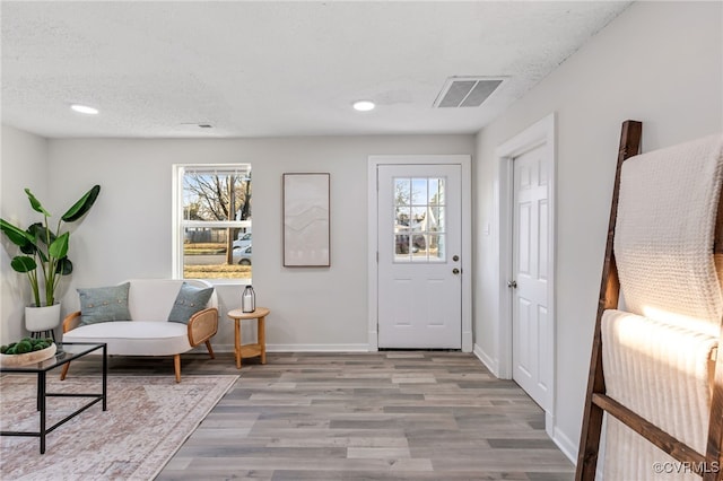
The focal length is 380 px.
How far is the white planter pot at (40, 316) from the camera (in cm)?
389.5
